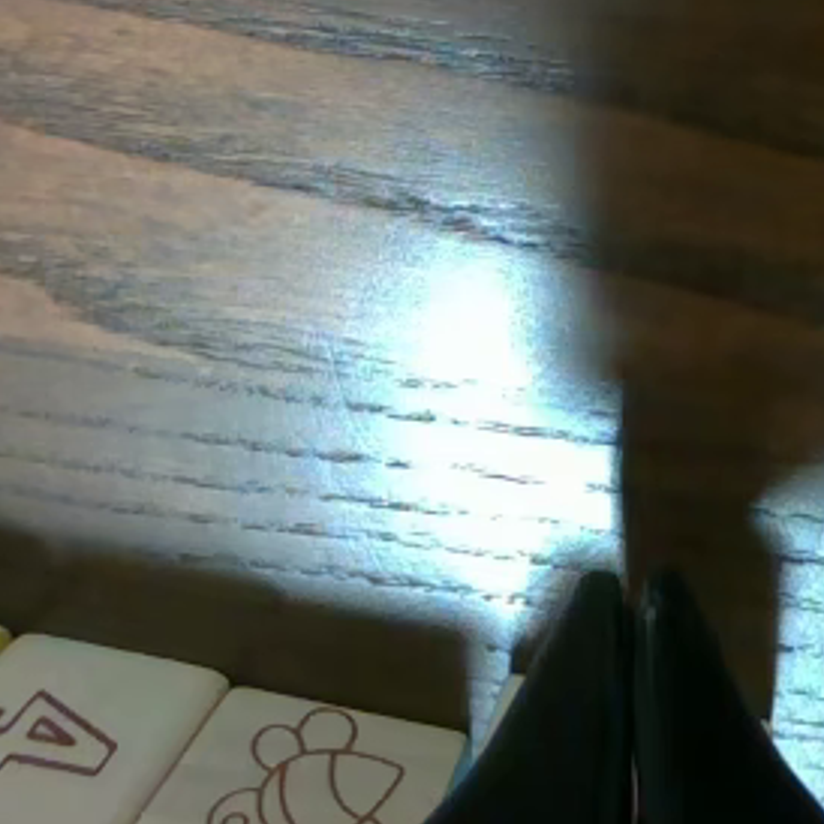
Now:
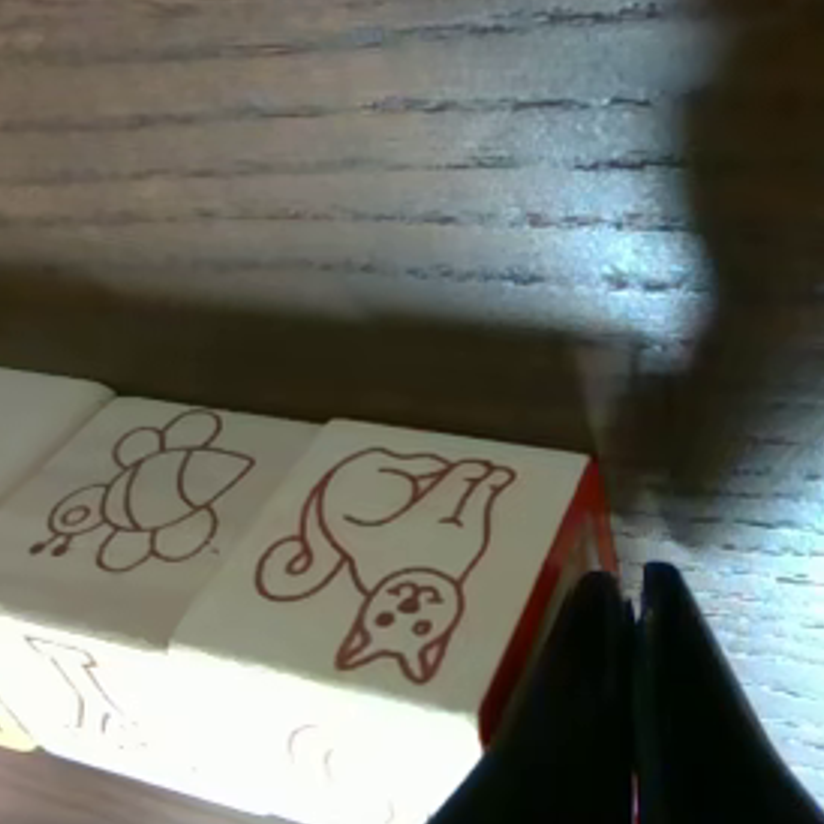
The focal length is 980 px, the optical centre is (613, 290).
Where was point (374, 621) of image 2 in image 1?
out of view
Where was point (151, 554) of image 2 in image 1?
out of view
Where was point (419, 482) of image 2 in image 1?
hidden
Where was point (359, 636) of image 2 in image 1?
out of view
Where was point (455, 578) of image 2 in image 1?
out of view
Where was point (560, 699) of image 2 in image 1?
on the gripper
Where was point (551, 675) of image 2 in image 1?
on the gripper
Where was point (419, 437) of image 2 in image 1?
hidden
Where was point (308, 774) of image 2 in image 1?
out of view
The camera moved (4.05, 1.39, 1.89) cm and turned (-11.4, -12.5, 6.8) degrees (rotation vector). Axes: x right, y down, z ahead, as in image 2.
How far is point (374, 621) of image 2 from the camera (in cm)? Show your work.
Match in image 1: out of view, so can't triangulate
Estimated depth ≈ 8.3 cm
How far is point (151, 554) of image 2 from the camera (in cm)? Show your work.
Match in image 1: out of view, so can't triangulate
Estimated depth ≈ 9.3 cm
